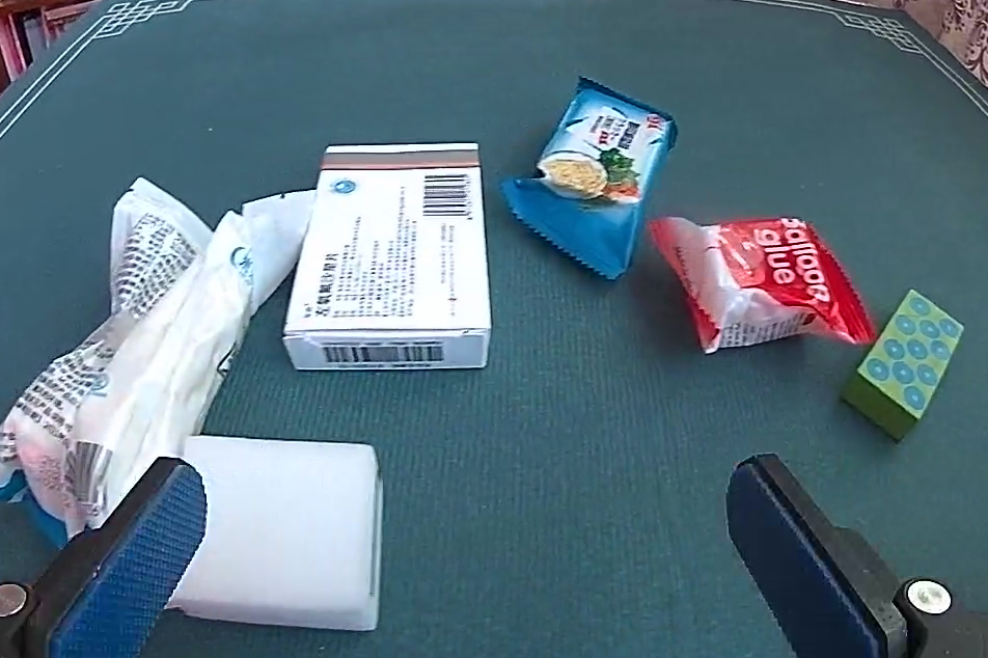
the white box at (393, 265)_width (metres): 0.063
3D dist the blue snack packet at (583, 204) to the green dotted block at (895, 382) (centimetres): 13.2
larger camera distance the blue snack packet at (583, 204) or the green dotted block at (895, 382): blue snack packet
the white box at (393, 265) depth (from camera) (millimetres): 210
